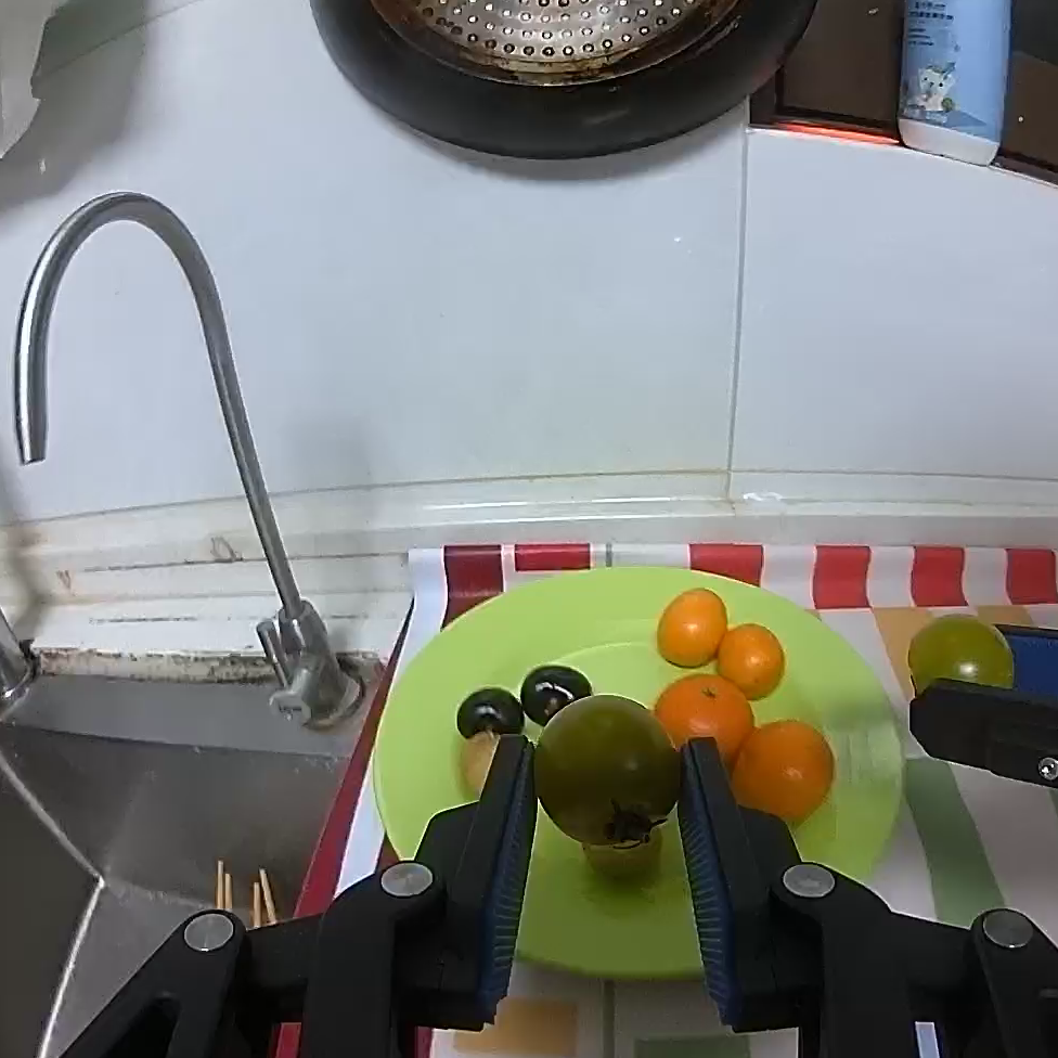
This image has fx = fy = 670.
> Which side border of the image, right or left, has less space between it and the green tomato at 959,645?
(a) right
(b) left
(a)
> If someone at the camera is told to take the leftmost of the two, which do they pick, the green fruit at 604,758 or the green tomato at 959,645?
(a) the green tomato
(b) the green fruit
(b)
